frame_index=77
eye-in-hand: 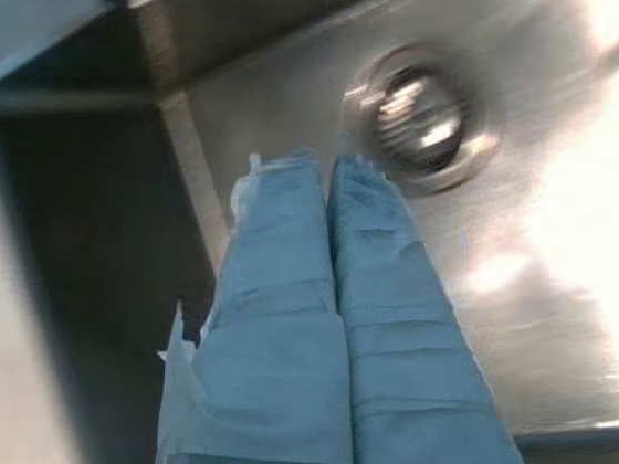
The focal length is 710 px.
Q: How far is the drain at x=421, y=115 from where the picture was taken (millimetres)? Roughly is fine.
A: approx. 578 millimetres
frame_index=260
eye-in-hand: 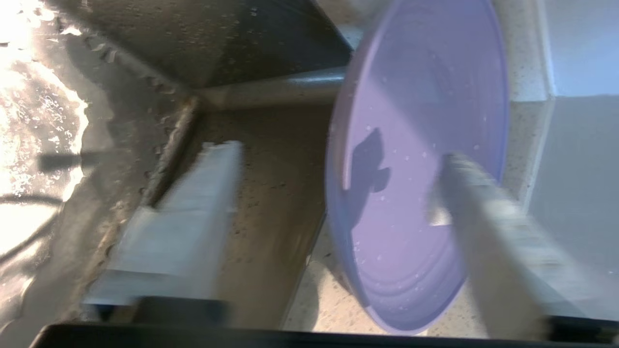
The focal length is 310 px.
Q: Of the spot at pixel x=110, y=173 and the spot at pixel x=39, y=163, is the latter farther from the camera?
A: no
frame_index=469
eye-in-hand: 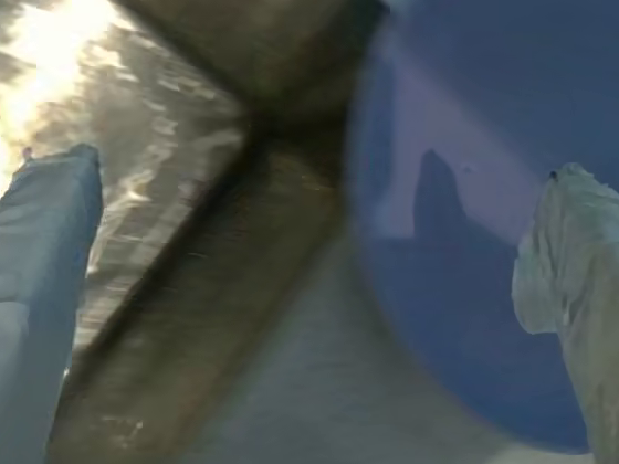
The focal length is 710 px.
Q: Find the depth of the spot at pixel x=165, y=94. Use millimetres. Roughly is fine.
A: approx. 476 millimetres
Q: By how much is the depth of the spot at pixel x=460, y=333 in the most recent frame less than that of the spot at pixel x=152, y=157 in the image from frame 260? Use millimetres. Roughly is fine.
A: 47 millimetres
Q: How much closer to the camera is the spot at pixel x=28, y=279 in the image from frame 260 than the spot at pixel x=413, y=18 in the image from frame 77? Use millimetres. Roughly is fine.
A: 307 millimetres
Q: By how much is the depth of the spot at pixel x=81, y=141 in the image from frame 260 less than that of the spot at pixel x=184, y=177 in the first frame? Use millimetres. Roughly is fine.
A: 419 millimetres
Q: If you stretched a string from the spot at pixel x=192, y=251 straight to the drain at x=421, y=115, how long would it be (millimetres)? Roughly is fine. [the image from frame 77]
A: approx. 256 millimetres
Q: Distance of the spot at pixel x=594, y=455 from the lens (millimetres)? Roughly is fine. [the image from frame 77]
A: approx. 540 millimetres
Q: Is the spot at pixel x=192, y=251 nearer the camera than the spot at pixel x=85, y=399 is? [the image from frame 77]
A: no
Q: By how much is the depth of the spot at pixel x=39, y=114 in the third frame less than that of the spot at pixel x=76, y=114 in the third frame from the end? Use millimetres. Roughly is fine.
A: 154 millimetres
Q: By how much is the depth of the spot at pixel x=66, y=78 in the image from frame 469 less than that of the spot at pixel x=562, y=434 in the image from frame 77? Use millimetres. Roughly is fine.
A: 116 millimetres
